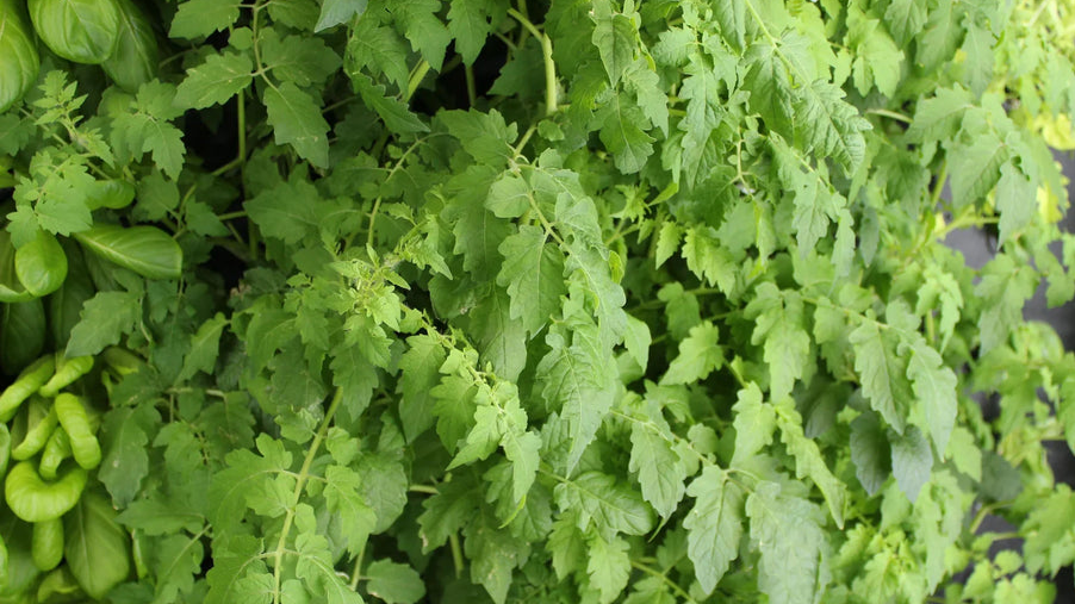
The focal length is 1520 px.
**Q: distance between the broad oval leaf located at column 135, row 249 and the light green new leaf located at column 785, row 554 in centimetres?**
~36.7 cm

